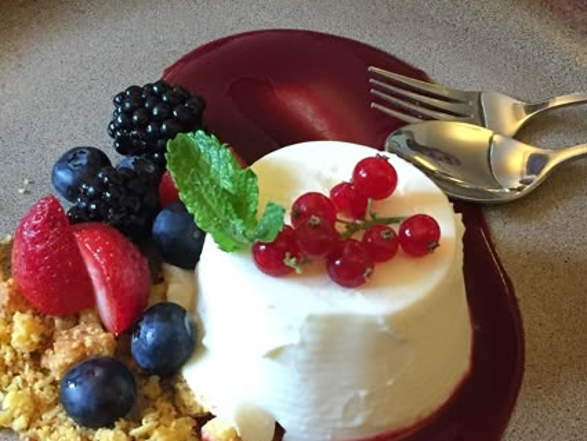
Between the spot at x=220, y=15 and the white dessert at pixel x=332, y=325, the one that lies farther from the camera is the spot at x=220, y=15.
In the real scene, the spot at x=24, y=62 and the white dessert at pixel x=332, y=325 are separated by fourteen centimetres, point to point.
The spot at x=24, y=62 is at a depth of fifty-two centimetres.
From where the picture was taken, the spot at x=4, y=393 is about forty-four centimetres away.
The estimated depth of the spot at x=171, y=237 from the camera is forty-seven centimetres.
